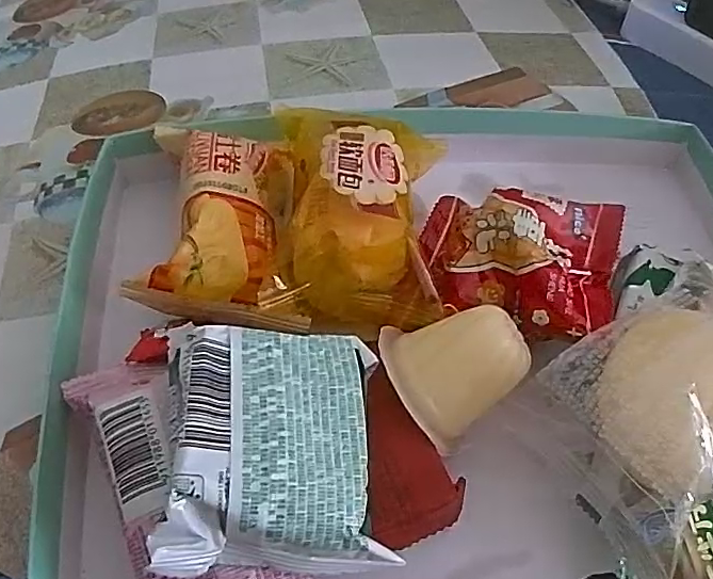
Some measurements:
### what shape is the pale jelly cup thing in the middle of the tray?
tapered cup with a flared rim

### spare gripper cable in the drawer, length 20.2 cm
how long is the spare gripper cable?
The spare gripper cable is 20.2 cm long.

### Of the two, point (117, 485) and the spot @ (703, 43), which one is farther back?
The farther one is the spot @ (703, 43).

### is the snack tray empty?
No, it has several packaged snacks in it.

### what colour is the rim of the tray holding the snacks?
The tray rim is mint green.

